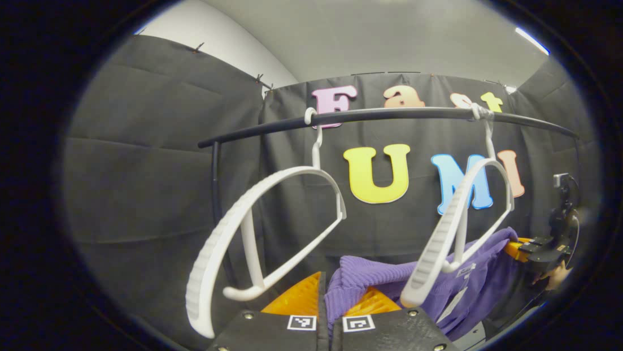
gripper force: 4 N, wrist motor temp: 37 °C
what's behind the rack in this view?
Black fabric curtains with colourful letters on them are behind the rack.
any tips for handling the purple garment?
Grip a fold of the fabric firmly and move slowly so it doesn't slip or snag on a hanger.
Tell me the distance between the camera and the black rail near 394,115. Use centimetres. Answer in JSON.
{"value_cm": 20.8}
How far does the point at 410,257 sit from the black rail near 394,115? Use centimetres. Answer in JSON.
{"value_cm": 64.2}
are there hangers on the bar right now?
Yes, two white hangers are hanging from the bar.
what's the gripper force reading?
The gripper force reads 4 N.
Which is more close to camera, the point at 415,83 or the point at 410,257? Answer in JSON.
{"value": "point at 410,257"}
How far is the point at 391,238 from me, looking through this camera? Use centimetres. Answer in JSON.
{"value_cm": 62.4}
